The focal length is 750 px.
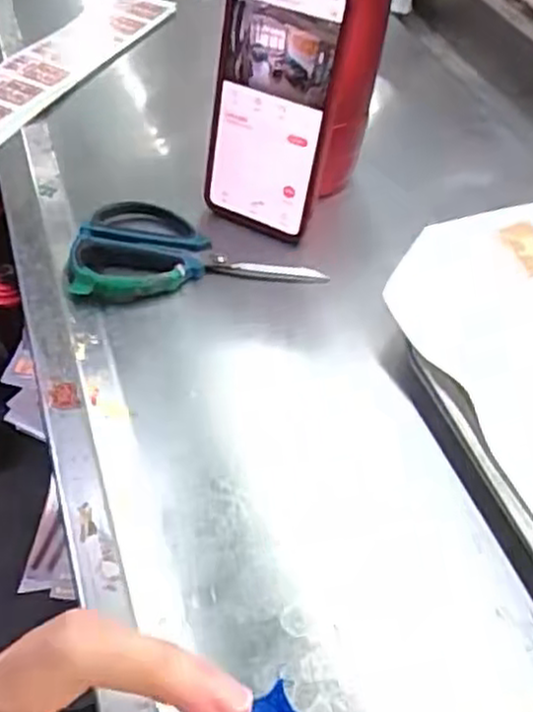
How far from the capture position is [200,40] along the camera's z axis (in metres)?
0.914

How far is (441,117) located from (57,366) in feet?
1.726

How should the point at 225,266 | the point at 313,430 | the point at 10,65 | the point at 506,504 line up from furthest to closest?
the point at 10,65 → the point at 313,430 → the point at 225,266 → the point at 506,504

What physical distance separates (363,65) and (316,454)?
282 mm

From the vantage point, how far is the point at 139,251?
1.618ft

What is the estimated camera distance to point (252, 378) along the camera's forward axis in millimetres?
545

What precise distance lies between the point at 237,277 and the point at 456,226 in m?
0.145

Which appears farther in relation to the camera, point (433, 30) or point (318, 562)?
point (433, 30)

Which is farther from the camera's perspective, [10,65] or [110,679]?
[10,65]

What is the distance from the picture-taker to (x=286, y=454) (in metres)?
0.579

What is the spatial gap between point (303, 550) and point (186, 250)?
0.857 feet

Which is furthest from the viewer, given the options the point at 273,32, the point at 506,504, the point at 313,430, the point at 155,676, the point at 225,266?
the point at 313,430

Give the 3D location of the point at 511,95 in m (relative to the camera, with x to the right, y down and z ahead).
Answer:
(0.237, -0.253, 0.726)

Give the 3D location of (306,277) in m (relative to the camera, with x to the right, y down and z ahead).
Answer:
(0.027, -0.052, 0.496)

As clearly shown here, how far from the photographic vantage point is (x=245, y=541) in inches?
14.59

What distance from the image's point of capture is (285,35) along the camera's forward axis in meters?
0.448

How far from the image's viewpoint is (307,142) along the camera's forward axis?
19.03 inches

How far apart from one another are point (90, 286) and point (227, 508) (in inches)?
6.81

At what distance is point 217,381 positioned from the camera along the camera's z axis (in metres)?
0.547

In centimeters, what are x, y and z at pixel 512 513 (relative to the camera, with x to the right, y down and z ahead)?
(11.9, 7.6, 37.2)

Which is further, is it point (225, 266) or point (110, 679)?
point (225, 266)

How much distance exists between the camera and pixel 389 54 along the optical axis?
814mm
